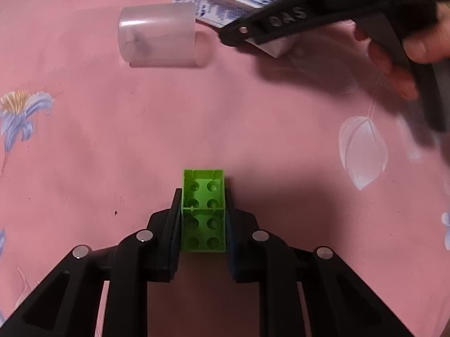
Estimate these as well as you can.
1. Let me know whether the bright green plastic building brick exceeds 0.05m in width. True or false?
False
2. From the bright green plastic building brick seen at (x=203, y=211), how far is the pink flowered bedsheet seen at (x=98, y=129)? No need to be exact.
Approximately 0.09m
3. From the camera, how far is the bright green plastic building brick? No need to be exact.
Approximately 0.10m
